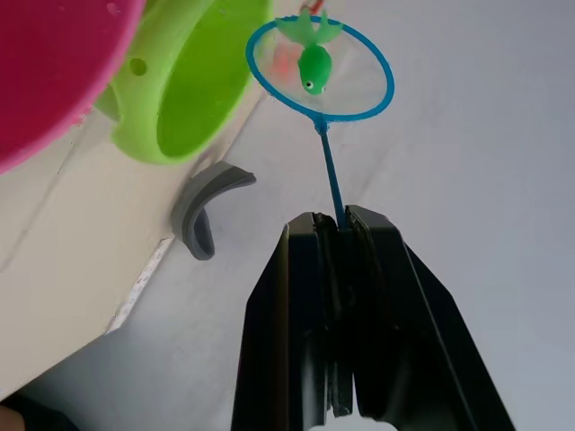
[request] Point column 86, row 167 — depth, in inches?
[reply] Approximately 9.8 in.
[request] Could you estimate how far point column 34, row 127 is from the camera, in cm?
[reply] I'd say 9.8 cm.
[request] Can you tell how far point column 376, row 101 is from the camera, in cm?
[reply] I'd say 17.9 cm.
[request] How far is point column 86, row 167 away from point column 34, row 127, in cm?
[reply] Roughly 16.8 cm.
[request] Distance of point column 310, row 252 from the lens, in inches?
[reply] 2.7 in from the camera.
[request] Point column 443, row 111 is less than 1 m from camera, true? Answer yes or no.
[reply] yes
